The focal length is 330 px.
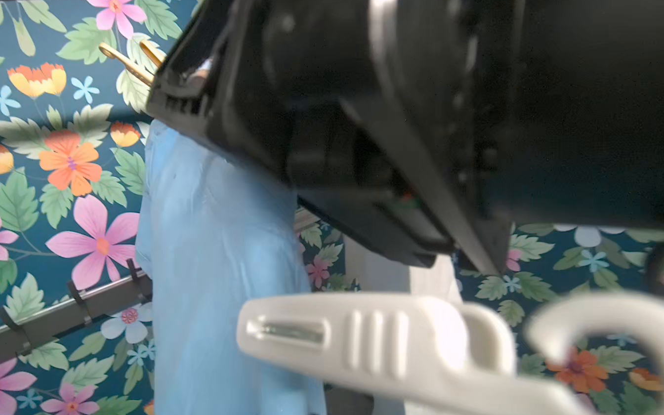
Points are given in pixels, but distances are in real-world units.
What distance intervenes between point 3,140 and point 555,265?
2.733ft

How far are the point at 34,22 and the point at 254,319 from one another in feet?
1.72

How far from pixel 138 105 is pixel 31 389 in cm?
41.7

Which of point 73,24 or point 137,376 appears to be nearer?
point 73,24

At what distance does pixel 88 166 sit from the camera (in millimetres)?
434

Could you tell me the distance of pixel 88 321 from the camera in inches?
16.48

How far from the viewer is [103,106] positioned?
17.34 inches

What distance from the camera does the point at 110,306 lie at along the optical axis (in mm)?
444

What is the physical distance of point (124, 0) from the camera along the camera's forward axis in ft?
1.48

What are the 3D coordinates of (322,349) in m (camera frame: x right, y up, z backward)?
(-0.002, -0.029, -0.069)

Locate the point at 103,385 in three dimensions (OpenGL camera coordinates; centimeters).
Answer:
(-36.7, -26.6, -46.5)

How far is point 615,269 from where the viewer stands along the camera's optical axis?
0.54m

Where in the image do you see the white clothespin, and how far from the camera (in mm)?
(399, 351), 62 mm

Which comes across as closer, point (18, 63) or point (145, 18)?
point (18, 63)

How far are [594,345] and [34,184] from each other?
2.916 ft

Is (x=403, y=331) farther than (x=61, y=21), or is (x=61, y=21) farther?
(x=61, y=21)

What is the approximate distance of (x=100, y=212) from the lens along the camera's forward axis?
0.45 metres

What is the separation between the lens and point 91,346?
0.46 meters

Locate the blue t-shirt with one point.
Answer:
(224, 279)
